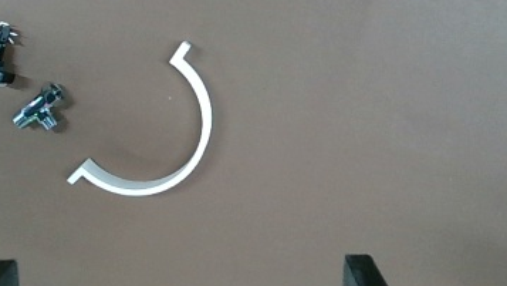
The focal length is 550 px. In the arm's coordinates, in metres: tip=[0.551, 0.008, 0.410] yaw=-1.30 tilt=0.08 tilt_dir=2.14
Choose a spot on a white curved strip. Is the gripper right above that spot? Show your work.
White curved strip: pixel (90, 168)
Going straight down, the gripper lands at: (239, 76)
Offset right in the image ≈ -0.159 m
Offset up in the image ≈ -0.096 m
Image right, in the arm's axes = (cos(yaw), sin(yaw)) = (cos(-1.30), sin(-1.30)) = (0.267, -0.964)
Image up, in the arm's axes = (-sin(yaw), cos(yaw)) = (0.964, 0.267)
Move = offset right × image right + offset up × image up = -0.159 × (0.267, -0.964) + (-0.096) × (0.964, 0.267) = (-0.135, 0.128) m
Target = tip + move = (0.551, 0.008) + (-0.135, 0.128) = (0.416, 0.136) m
Length of the move = √((-0.135)² + 0.128²) = 0.186 m
Lined up (within 0.02 m)? 0.186 ≥ 0.02, so no
